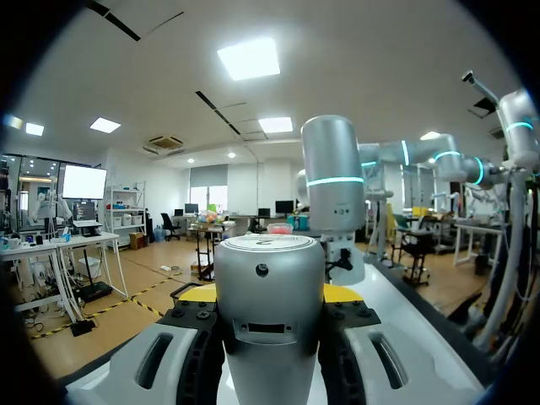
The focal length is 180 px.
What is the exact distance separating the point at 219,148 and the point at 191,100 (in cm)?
208.7

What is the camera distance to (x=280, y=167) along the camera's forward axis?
499.6 cm

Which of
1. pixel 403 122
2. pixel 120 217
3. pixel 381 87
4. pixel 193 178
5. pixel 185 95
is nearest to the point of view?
pixel 381 87

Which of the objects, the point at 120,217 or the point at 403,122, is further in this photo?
the point at 120,217

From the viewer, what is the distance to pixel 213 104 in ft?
7.640

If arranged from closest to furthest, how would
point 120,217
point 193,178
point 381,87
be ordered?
point 381,87 < point 120,217 < point 193,178

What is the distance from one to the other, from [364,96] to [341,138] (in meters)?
2.676

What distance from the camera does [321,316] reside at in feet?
0.242

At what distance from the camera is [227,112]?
2664 mm

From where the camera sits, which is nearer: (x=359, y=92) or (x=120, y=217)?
(x=359, y=92)

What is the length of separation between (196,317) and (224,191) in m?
5.349

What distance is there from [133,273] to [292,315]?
9.996 feet

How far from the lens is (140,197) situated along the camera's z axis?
12.951 feet

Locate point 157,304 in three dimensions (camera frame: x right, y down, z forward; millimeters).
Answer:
(-1249, 1020, 1407)

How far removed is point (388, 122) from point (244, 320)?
3.792 meters

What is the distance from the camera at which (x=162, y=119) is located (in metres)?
2.428

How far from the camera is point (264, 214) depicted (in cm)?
486.6

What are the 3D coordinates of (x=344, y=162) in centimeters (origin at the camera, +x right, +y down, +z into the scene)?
(10.6, -7.0, 24.9)

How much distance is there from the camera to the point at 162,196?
185.00 inches

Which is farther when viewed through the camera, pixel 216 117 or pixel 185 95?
pixel 216 117

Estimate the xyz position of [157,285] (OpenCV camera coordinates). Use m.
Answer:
(-1.533, 1.008, 1.820)

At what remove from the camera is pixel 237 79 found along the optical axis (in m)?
1.789

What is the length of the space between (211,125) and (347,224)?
3506mm
